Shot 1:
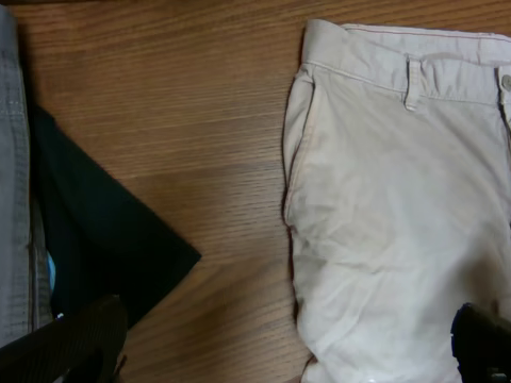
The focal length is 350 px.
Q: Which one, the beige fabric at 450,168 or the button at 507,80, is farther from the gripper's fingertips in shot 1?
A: The button.
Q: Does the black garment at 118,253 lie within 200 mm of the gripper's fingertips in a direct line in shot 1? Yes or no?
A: No.
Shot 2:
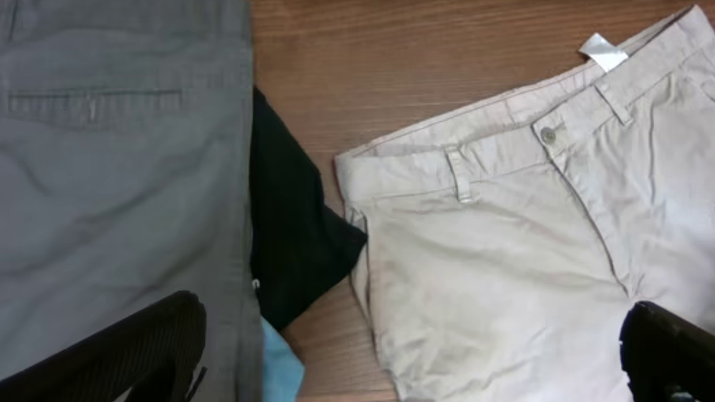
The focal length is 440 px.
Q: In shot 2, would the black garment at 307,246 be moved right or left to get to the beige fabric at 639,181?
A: Right.
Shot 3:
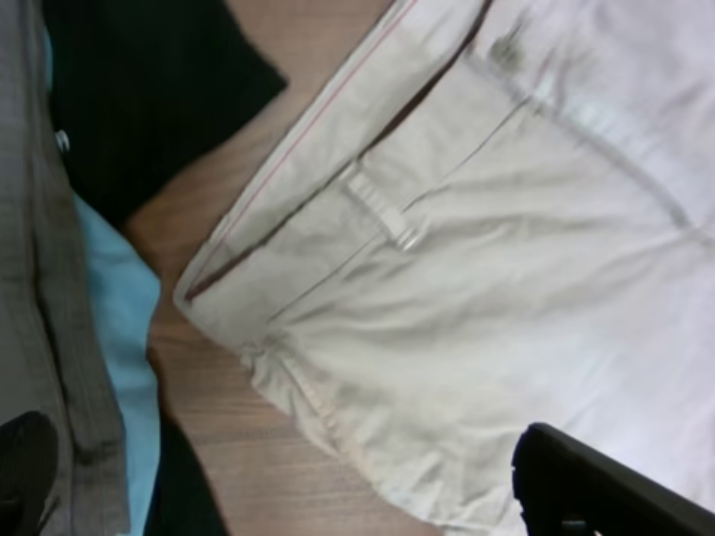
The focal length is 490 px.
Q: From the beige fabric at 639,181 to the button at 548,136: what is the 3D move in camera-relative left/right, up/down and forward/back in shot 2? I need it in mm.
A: Left: 99 mm, up: 47 mm, back: 5 mm.
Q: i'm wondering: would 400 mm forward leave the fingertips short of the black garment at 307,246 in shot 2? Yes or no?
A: No.
